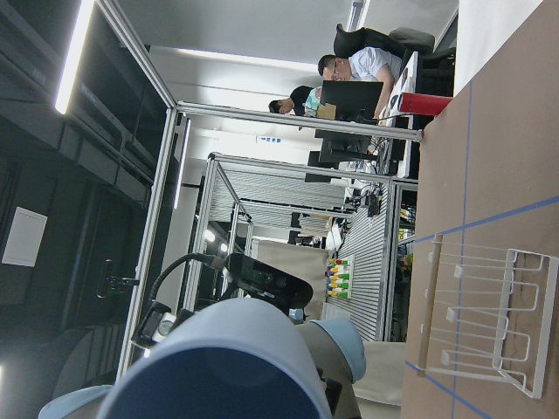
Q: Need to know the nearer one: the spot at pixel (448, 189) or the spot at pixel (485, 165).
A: spot at pixel (485, 165)
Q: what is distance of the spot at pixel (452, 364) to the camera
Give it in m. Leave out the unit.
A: 0.949
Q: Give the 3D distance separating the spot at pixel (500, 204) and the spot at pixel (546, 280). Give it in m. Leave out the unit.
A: 0.223
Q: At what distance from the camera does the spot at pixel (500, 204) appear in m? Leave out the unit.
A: 0.838
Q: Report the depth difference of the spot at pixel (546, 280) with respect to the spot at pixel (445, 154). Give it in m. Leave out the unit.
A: -0.543
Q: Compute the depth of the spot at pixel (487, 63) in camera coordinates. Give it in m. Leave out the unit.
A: 0.981
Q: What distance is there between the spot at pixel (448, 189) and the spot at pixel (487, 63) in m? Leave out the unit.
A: 0.343
